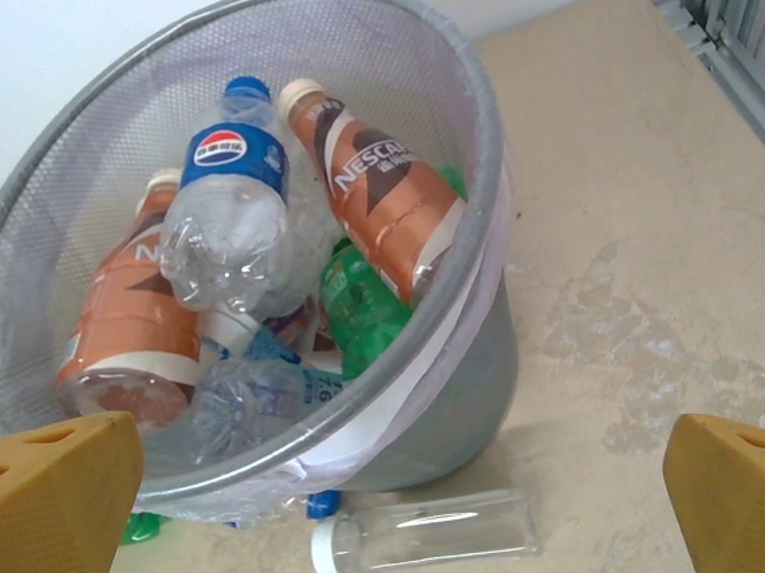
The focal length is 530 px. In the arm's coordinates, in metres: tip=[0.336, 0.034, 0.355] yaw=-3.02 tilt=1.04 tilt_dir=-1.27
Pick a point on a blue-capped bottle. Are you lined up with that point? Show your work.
Blue-capped bottle: pixel (227, 220)
Going straight down, the gripper lands at: (549, 532)
Error right in the image ≈ -0.104 m
Error up in the image ≈ 0.113 m
Image right, in the arm's axes = (cos(yaw), sin(yaw)) = (cos(-3.02), sin(-3.02)) = (-0.993, -0.121)
Image up, in the arm's axes = (-sin(yaw), cos(yaw)) = (0.121, -0.993)
Move = error right · image right + error up · image up = -0.104 · (-0.993, -0.121) + 0.113 · (0.121, -0.993) = (0.117, -0.100) m
Goal = tip + move = (0.336, 0.034) + (0.117, -0.100) = (0.453, -0.066) m
Distance to move = √(0.117² + (-0.100)²) = 0.154 m
Lined up (within 0.02 m)? 0.154 ≥ 0.02, so no
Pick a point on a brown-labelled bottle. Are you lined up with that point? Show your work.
Brown-labelled bottle: pixel (375, 192)
Going straight down, the gripper lands at: (549, 532)
Error right in the image ≈ -0.046 m
Error up in the image ≈ 0.138 m
Image right, in the arm's axes = (cos(yaw), sin(yaw)) = (cos(-3.02), sin(-3.02)) = (-0.993, -0.121)
Image up, in the arm's axes = (-sin(yaw), cos(yaw)) = (0.121, -0.993)
Move = error right · image right + error up · image up = -0.046 · (-0.993, -0.121) + 0.138 · (0.121, -0.993) = (0.062, -0.131) m
Goal = tip + move = (0.336, 0.034) + (0.062, -0.131) = (0.398, -0.097) m
Distance to move = √(0.062² + (-0.131)²) = 0.145 m
Lined up (within 0.02 m)? 0.145 ≥ 0.02, so no
